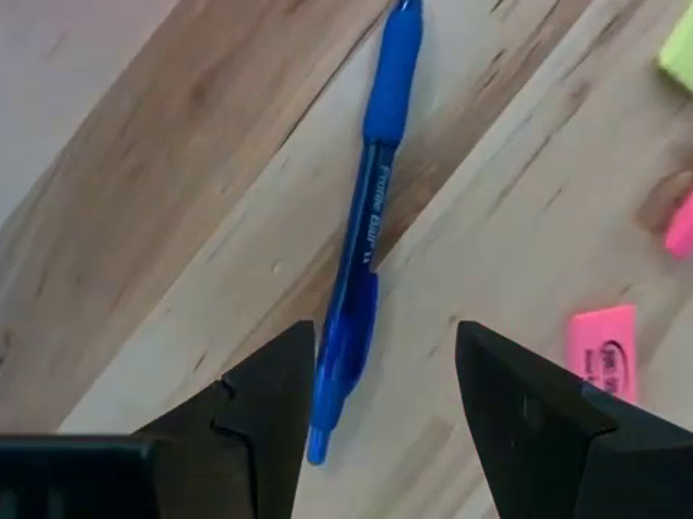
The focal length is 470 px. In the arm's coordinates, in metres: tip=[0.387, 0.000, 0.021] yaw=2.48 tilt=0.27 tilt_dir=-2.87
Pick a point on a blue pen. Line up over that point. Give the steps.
Blue pen: at (352, 304)
Where the gripper would land: (368, 314)
Offset right in the image: about -0.005 m
Offset up in the image: about 0.004 m
Image right, in the arm's axes = (cos(yaw), sin(yaw)) = (cos(2.48), sin(2.48)) = (-0.789, 0.614)
Image up, in the arm's axes = (-sin(yaw), cos(yaw)) = (-0.614, -0.789)
Move = offset right * image right + offset up * image up = -0.005 * (-0.789, 0.614) + 0.004 * (-0.614, -0.789) = (0.001, -0.006) m
New position = tip + move = (0.387, 0.000) + (0.001, -0.006) = (0.388, -0.006) m
Distance to move = sqrt(0.001^2 + (-0.006)^2) = 0.006 m
Already lined up (within 0.02 m)? 0.006 < 0.02, so yes
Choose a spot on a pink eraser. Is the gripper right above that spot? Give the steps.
Pink eraser: at (599, 333)
Where the gripper would land: (368, 314)
Offset right in the image: about 0.079 m
Offset up in the image: about -0.011 m
Image right, in the arm's axes = (cos(yaw), sin(yaw)) = (cos(2.48), sin(2.48)) = (-0.789, 0.614)
Image up, in the arm's axes = (-sin(yaw), cos(yaw)) = (-0.614, -0.789)
Move = offset right * image right + offset up * image up = 0.079 * (-0.789, 0.614) + (-0.011) * (-0.614, -0.789) = (-0.056, 0.057) m
New position = tip + move = (0.387, 0.000) + (-0.056, 0.057) = (0.331, 0.057) m
Distance to move = sqrt((-0.056)^2 + 0.057^2) = 0.080 m
Lined up (within 0.02 m)? 0.080 >= 0.02, so no
